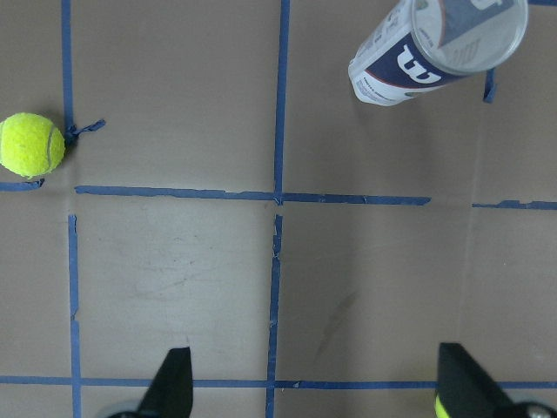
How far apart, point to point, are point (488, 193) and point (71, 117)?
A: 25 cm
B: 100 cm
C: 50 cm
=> C
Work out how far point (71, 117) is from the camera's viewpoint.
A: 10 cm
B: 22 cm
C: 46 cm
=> C
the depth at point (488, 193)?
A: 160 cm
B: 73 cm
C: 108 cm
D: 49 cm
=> D
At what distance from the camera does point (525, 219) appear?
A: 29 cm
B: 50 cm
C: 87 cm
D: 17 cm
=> B
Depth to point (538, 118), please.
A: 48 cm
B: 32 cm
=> A
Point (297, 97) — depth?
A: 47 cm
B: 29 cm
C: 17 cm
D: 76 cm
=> A
